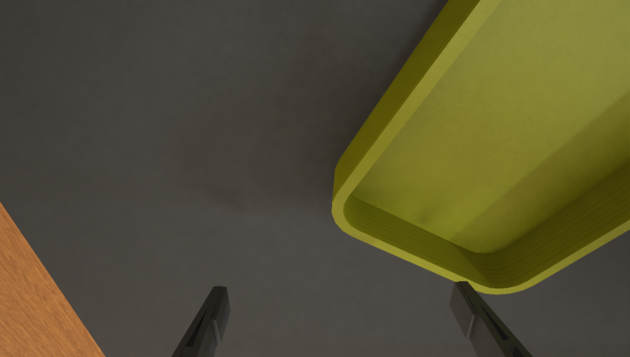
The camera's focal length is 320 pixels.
**Question:** Please report the distance between the lens and the tray located at column 498, row 143. I need it in inches.
**Answer:** 5.3 inches.

**Question:** How far is the spot at pixel column 478, row 204 from the tray located at column 498, row 143 (inches)?
**Answer:** 1.3 inches.

**Question:** depth of the spot at pixel column 148, row 187
I need it in inches.
**Answer:** 6.9 inches.

**Question:** Between the spot at pixel column 119, row 35 and the spot at pixel column 460, row 344, how much farther out is the latter (inches)?
**Answer:** 4.5 inches.

**Question:** Depth estimate for the spot at pixel column 478, row 204, please. I need it in inches.
**Answer:** 6.1 inches.

**Question:** Check whether the distance from the camera to the spot at pixel column 453, row 224 is below 2.9 inches. True or false?
**Answer:** False.

